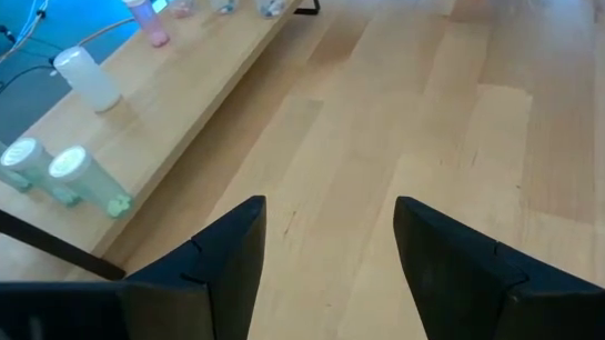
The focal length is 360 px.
Query: Should someone who says the white bottle at pixel (78, 68) appears left of the gripper in the wrist camera view be corrected?
Result: no
Query: Does the white bottle at pixel (78, 68) lie within pixel columns 0 to width / 2?
Result: yes
Query: If this scene were split into depth-ordered layers for compositing, would the layer for the small pale bottle at pixel (76, 169) sit above the layer for the white bottle at pixel (78, 68)?
Result: yes
Query: Reading the photo row by row from the top, which of the small pale bottle at pixel (76, 169) or the white bottle at pixel (78, 68) would you reach first?
Result: the white bottle
Query: Assuming identical actual sizes, which would cover fewer pixels: the small pale bottle at pixel (76, 169) or the white bottle at pixel (78, 68)?
Result: the white bottle
